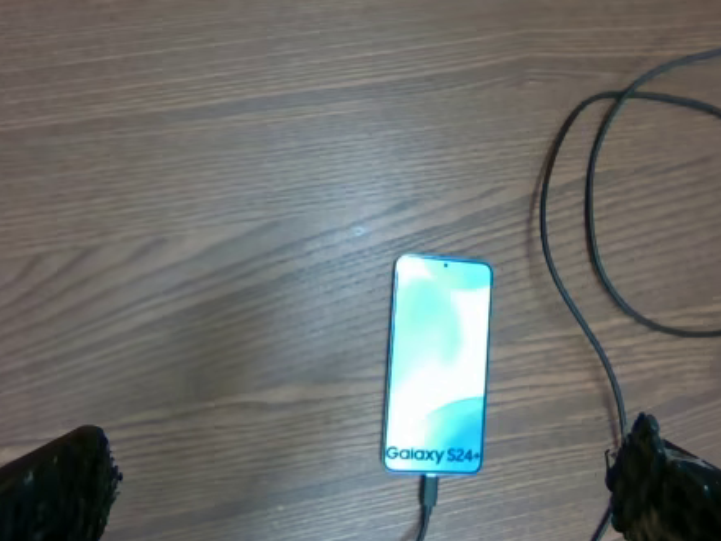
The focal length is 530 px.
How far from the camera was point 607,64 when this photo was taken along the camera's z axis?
438 mm

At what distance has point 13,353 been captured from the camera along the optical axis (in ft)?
1.193

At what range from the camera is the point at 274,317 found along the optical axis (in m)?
0.388

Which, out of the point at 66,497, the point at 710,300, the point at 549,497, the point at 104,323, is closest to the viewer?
the point at 66,497

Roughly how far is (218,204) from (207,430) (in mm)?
161

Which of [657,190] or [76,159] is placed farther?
[657,190]

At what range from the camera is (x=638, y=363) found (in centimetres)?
42.3

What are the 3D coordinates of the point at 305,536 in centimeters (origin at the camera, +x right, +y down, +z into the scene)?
(-3.9, 19.0, 38.0)

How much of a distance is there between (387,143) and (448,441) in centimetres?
22.8

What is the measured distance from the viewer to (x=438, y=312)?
0.395m

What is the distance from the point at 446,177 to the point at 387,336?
0.131 meters

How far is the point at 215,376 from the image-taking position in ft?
1.245

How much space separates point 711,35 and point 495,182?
9.70 inches

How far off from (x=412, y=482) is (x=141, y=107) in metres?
0.338

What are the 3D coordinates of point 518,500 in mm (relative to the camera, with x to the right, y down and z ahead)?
(121, 176, 402)

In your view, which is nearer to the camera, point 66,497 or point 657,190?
point 66,497

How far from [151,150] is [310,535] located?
0.980ft

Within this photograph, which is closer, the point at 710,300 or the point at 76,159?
the point at 76,159

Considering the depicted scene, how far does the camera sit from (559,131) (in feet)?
1.405

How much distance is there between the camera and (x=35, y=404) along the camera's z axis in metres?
0.363

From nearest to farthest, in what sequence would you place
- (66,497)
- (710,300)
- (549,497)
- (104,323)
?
(66,497) < (104,323) < (549,497) < (710,300)

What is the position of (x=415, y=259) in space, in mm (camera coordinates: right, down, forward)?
(41, -8, 396)

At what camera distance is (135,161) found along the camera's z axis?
0.383m
